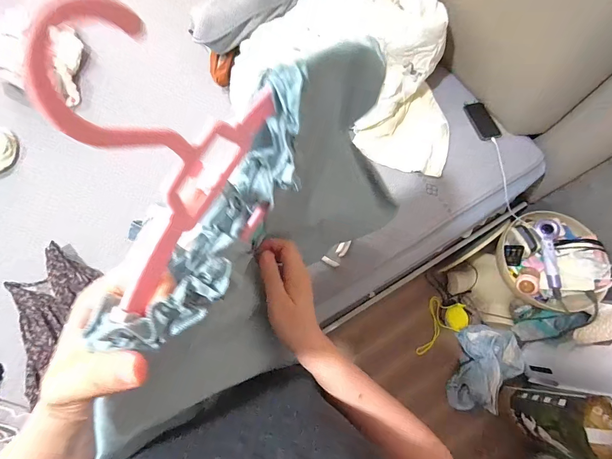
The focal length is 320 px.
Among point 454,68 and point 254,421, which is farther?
point 454,68

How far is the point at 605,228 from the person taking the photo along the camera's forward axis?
3.568ft

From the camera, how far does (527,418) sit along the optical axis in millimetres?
1092

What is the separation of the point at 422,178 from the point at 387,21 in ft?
1.504

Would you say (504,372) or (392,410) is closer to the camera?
(392,410)

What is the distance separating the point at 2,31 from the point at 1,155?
0.403m

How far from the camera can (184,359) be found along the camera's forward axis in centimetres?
24.8

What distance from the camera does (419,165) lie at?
1001 mm

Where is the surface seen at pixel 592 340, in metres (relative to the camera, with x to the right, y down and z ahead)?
(0.915, 0.355, 1.010)

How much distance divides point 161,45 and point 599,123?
6.494ft

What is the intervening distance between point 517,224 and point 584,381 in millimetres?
533

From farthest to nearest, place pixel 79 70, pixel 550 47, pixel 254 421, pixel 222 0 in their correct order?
1. pixel 79 70
2. pixel 222 0
3. pixel 550 47
4. pixel 254 421

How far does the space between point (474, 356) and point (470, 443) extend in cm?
31.5

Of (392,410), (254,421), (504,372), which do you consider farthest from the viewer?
(504,372)

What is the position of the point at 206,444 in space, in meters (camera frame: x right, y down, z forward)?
(-0.081, 0.176, 0.259)

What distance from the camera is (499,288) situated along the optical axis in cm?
135.9

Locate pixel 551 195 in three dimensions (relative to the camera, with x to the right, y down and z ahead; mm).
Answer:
(920, -127, 1186)

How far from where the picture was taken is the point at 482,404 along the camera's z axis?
122.5 cm

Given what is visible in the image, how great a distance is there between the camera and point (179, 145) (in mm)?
172

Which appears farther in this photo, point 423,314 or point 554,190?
point 423,314

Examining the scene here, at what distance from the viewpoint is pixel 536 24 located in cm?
87.0

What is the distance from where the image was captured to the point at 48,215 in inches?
46.38

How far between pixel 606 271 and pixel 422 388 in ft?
2.530
